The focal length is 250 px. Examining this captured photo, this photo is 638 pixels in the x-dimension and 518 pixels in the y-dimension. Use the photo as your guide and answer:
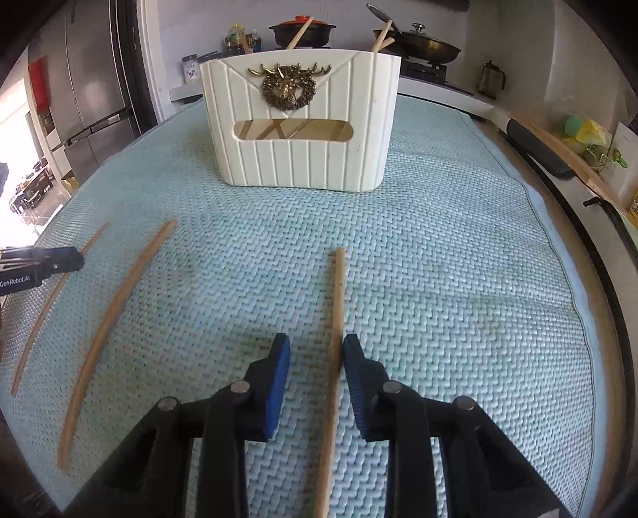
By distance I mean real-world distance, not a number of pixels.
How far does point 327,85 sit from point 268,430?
0.641 ft

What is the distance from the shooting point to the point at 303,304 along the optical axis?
0.145 m

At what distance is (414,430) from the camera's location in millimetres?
54

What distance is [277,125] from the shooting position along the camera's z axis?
16.6 centimetres

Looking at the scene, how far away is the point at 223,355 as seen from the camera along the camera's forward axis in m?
0.125

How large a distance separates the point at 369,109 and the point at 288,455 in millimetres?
220

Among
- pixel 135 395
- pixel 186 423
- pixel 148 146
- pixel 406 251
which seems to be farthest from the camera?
pixel 148 146

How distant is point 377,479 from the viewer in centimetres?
8.5

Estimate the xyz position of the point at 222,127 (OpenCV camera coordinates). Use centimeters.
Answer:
(-7.8, -12.5, 16.8)

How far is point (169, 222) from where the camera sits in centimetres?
18.8

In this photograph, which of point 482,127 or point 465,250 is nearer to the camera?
point 465,250

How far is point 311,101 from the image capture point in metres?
0.145

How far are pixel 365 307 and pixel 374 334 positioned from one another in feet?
0.058

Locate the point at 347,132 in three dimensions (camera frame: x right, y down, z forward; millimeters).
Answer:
(25, -110, 165)

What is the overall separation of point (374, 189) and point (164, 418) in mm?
231

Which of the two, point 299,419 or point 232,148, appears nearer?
point 299,419

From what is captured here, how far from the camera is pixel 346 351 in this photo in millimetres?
111
